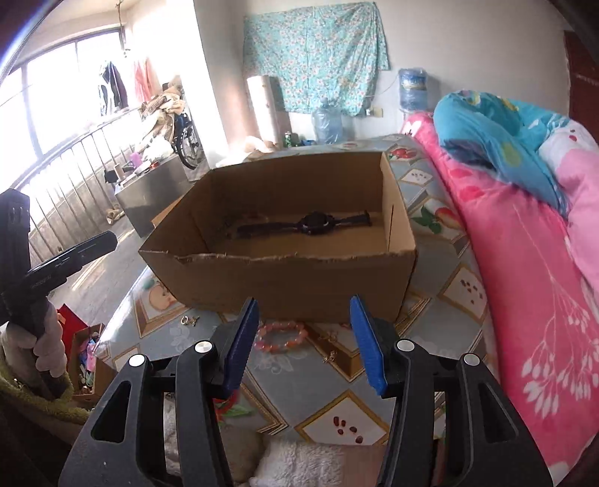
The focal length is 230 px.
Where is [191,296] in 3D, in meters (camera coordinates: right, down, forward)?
(-0.144, 0.062, 0.259)

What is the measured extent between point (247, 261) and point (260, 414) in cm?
15.1

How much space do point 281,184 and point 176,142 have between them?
1.99m

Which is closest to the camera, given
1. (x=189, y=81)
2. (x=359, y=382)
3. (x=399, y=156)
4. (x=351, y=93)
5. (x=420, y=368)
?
(x=420, y=368)

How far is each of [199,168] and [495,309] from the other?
227.6 cm

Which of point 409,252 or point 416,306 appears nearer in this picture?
point 409,252

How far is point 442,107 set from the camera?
41.4 centimetres

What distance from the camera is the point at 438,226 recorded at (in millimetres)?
308

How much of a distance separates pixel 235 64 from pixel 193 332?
7.455ft

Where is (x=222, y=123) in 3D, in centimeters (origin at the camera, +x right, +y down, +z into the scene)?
(-70.2, -103.1, 163.8)

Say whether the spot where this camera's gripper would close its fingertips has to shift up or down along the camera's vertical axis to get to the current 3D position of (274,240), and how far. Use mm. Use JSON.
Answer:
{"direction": "up", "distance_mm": 47}

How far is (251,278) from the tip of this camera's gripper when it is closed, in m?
0.09

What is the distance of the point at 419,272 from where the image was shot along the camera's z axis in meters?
0.27

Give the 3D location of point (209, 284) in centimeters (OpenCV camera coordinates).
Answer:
(-10.3, 4.0, 22.7)

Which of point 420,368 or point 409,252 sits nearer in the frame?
point 420,368

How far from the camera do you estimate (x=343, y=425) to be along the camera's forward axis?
162 mm

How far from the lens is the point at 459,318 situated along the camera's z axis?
0.653ft

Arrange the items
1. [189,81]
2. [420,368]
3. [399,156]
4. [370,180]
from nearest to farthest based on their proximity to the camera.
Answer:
[420,368] → [370,180] → [399,156] → [189,81]

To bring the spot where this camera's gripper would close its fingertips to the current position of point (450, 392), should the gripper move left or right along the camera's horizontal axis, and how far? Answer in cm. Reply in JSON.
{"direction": "right", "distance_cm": 5.0}

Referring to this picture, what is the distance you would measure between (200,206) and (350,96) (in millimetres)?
1954

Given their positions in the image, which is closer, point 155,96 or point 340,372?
point 340,372

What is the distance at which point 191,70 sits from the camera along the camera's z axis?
129.3cm

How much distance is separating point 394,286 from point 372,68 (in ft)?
6.86

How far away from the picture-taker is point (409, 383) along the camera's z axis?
5.6 cm

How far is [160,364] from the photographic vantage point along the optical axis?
0.07 m

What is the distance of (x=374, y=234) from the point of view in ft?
1.10

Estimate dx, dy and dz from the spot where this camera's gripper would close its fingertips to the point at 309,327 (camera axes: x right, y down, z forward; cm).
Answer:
(0.3, 5.3, 11.7)
